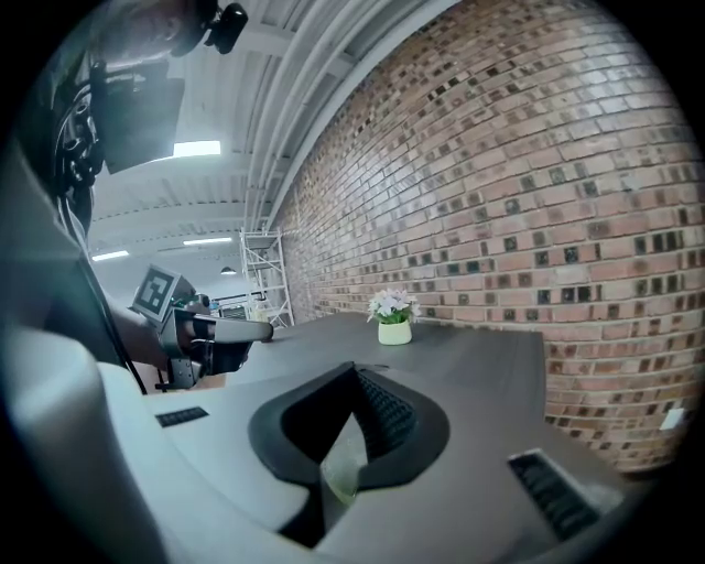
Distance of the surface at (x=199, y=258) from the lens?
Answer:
about 144.5 inches
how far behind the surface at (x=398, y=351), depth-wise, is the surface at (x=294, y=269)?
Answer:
about 65.8 inches
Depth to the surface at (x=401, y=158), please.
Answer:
about 27.1 inches
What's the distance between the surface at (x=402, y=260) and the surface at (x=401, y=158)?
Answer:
about 20.0 inches
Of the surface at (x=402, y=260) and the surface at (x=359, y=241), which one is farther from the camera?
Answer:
the surface at (x=359, y=241)
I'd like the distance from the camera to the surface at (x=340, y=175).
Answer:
about 42.8 inches
